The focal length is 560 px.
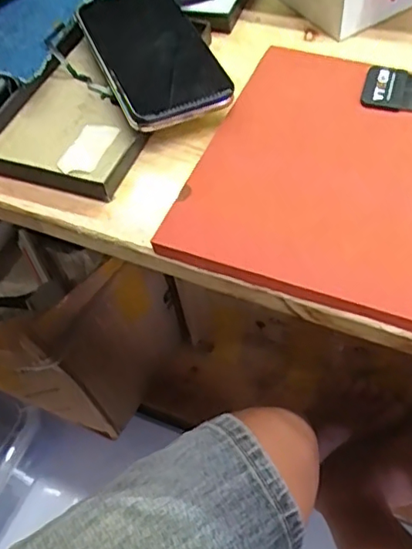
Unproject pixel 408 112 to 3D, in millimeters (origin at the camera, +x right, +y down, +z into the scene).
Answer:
(129, -102, 357)

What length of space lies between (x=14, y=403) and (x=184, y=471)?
1.937 feet

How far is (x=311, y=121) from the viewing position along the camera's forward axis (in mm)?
354

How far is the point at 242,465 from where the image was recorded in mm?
343

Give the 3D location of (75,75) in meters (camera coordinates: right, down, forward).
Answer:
(-0.089, -0.137, 0.405)

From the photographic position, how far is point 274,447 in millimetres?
360

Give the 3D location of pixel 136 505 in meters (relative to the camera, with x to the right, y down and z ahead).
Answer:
(-0.043, 0.144, 0.341)

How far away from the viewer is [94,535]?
1.101ft

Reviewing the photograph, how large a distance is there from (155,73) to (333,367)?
529 millimetres

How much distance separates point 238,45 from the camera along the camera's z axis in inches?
16.21

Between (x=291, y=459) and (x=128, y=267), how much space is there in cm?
42.5

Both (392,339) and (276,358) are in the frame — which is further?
(276,358)

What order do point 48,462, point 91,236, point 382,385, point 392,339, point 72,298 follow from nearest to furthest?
1. point 392,339
2. point 91,236
3. point 72,298
4. point 382,385
5. point 48,462

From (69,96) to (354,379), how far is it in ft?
1.90

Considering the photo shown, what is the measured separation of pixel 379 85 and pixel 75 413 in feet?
2.00

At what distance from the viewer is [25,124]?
0.38 meters

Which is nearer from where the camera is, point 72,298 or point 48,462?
point 72,298

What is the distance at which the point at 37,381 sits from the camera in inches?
28.18

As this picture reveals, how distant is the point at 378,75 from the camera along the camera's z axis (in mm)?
370

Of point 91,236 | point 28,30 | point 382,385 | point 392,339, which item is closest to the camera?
point 392,339

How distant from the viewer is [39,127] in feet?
1.25

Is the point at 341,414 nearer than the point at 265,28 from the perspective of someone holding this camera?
No

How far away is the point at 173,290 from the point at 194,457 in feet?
1.52
